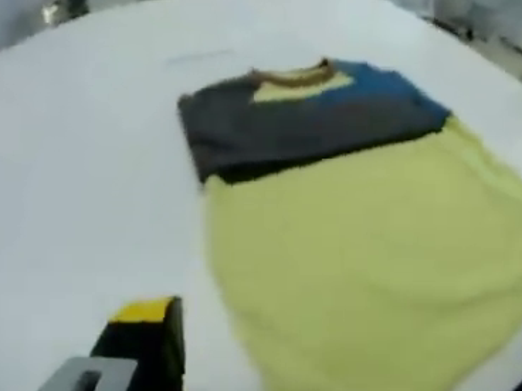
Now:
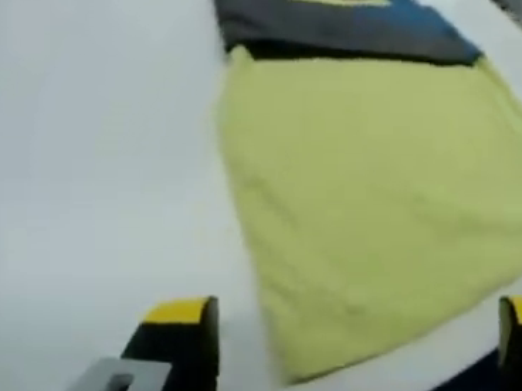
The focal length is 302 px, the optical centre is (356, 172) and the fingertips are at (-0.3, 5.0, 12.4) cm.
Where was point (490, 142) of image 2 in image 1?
[467, 213]
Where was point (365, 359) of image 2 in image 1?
out of view
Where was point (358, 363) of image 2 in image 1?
out of view
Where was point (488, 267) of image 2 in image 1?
[475, 340]
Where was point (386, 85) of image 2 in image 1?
[357, 183]
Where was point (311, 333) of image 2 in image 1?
out of view
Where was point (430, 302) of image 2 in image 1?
[421, 387]
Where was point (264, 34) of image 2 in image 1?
[234, 157]
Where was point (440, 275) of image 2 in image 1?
[427, 361]
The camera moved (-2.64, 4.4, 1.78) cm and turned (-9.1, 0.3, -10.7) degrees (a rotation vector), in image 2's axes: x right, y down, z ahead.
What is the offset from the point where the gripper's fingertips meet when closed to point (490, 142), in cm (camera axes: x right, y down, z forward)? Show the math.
Same point in image 1: (467, 213)
Lens distortion: too large to triangulate
Depth by eye: about 27.1 cm
Right of the camera: about 12.9 cm
Down from the camera: about -2.9 cm
Offset = (right, down, depth) - fingertips = (12.9, -2.9, 27.1) - (-0.3, 5.0, 12.4) = (13.2, -7.9, 14.7) cm
Between the fingers? no
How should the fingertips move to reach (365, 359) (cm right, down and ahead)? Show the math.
Same point in image 1: out of view, so can't triangulate
Depth by eye: about 13.5 cm
Right of the camera: about 0.4 cm
Down from the camera: about 9.7 cm
Offset = (right, down, depth) - fingertips = (0.4, 9.7, 13.5) - (-0.3, 5.0, 12.4) = (0.7, 4.7, 1.1) cm
Between the fingers? no
